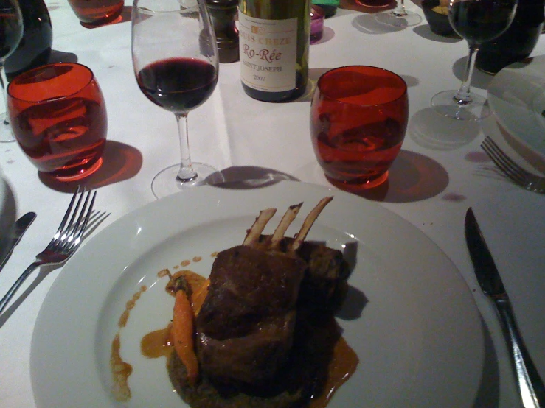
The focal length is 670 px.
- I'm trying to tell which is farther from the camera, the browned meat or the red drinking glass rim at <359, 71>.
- The red drinking glass rim.
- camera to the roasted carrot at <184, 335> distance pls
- 464 mm.
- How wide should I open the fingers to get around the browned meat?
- 60 mm.
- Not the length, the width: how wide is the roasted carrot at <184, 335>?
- 14 mm.
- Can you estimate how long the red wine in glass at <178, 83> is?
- 66 mm.
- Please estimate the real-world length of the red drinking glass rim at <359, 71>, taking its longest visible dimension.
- 78 mm.
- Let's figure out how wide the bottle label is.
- 73 mm.
